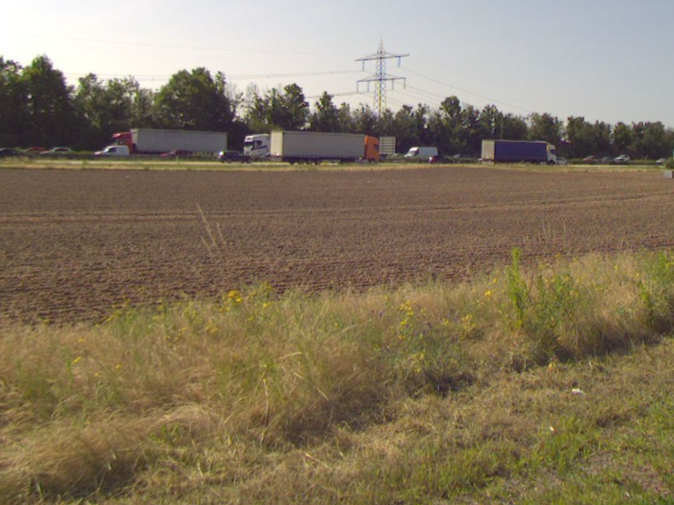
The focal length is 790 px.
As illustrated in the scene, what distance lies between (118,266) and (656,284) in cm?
851

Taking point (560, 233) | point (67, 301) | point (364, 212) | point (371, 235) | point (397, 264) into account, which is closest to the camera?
point (67, 301)

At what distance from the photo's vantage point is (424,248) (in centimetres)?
1750

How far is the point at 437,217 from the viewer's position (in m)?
29.0

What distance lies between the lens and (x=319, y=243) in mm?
18425

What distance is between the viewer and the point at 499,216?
3008 cm

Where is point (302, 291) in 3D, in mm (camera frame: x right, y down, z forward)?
(-470, 511, 11271)

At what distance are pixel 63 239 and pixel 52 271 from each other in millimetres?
5340

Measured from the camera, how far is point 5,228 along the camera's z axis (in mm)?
19657

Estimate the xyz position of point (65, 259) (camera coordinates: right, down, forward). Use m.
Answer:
(-4.68, 0.09, 13.96)

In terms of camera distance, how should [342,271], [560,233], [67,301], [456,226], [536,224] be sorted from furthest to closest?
[536,224] → [456,226] → [560,233] → [342,271] → [67,301]

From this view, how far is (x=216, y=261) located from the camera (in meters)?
14.1

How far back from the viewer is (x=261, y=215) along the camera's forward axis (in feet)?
92.7

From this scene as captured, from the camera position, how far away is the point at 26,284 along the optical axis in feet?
36.4

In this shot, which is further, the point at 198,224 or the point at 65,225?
the point at 198,224

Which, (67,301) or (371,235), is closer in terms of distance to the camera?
(67,301)

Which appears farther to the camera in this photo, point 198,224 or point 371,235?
point 198,224

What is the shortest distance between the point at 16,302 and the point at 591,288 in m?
6.70

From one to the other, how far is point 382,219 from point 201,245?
11586mm

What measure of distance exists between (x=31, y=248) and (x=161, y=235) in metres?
4.03

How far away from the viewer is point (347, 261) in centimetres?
1479

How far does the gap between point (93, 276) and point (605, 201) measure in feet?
108

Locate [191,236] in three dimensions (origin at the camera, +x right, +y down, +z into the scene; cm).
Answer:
(-341, -37, 1889)
